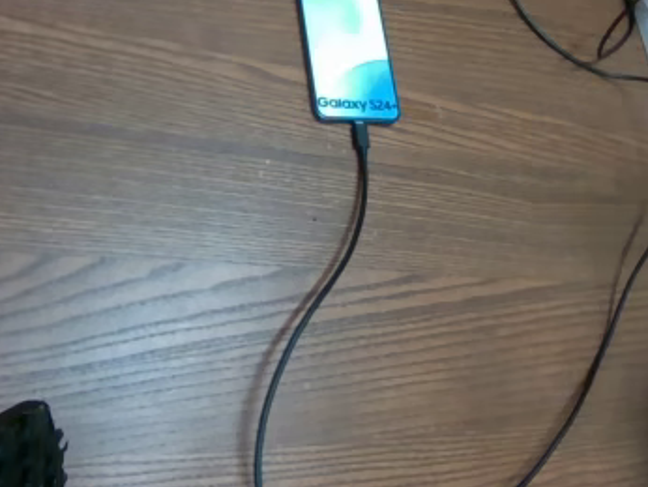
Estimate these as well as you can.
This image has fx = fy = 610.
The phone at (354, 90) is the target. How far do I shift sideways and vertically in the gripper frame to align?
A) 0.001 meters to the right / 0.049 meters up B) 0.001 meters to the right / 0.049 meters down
B) 0.001 meters to the right / 0.049 meters down
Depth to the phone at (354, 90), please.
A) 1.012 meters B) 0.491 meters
B) 0.491 meters
